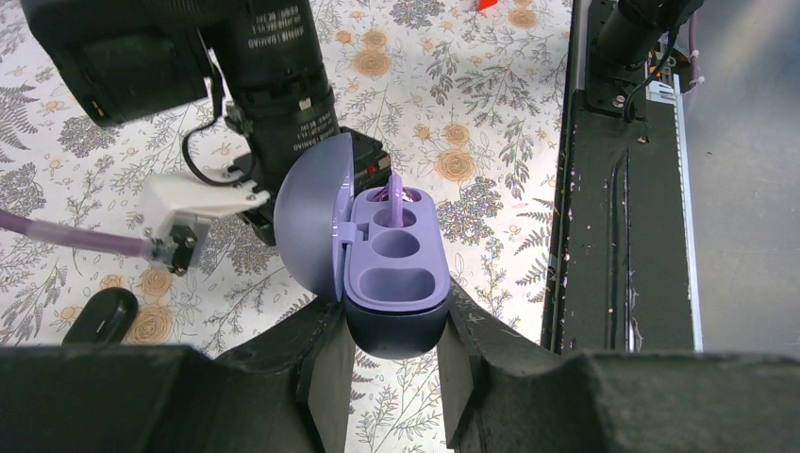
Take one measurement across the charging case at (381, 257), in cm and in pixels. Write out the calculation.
Real size ≈ 5.9 cm
Endpoints: (294, 165), (444, 324)
Apparent size = √((444 − 294)² + (324 − 165)²) = 219 px
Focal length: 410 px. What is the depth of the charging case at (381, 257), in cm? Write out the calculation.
Distance = focal length × real size / apparent size = 410 × 5.9 / 219 = 11.0 cm
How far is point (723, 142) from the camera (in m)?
0.464
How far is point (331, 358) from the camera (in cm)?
8.6
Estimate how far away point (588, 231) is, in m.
0.408
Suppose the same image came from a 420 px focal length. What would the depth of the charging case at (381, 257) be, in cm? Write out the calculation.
Distance = focal length × real size / apparent size = 420 × 5.9 / 219 = 11.3 cm
